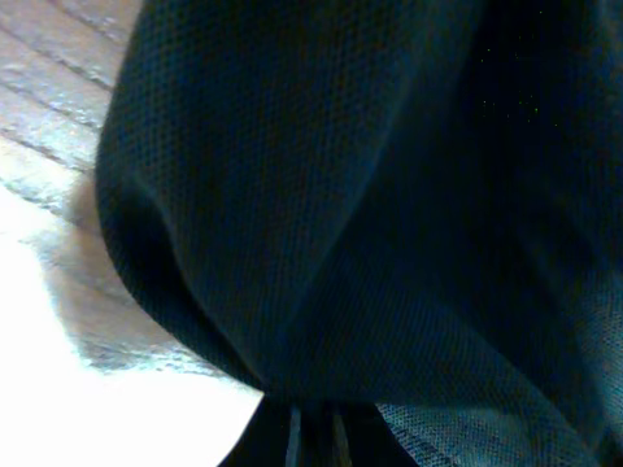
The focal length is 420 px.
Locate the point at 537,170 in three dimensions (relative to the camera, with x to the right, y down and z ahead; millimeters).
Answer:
(50, -14, 93)

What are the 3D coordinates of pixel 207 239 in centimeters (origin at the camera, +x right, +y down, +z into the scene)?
(-1.8, 0.1, 7.4)

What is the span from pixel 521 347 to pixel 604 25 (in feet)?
0.234

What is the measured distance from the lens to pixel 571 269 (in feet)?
0.323

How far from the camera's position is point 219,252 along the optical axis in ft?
0.246

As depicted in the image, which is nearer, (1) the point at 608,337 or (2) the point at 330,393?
(2) the point at 330,393

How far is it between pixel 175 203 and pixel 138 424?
0.054m

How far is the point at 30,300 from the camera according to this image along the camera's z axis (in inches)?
3.01

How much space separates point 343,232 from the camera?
0.083 m

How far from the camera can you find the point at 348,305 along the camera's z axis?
8.4 cm

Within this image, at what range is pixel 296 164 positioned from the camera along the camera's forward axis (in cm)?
7.0

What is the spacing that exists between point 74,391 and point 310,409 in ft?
0.162

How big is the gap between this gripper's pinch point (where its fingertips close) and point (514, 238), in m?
0.058

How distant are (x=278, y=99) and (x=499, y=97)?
0.165 ft

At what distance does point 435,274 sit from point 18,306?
8.2 cm

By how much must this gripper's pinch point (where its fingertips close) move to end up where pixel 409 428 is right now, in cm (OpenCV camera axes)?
(2.4, 1.4, 0.8)

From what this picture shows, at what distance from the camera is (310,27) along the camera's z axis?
64 mm

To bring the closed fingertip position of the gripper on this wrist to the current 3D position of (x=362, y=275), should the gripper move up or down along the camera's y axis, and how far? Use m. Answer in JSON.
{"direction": "up", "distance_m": 0.025}

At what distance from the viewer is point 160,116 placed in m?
0.067

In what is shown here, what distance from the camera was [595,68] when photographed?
8.3 cm

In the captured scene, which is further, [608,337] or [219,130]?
[608,337]

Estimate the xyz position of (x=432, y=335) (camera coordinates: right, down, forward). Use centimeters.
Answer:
(2.6, 2.2, 9.0)

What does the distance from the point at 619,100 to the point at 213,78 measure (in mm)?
82

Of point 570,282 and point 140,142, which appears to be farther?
point 570,282

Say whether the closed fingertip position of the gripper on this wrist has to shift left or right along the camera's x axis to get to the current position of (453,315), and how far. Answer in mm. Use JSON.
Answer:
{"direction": "right", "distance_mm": 32}
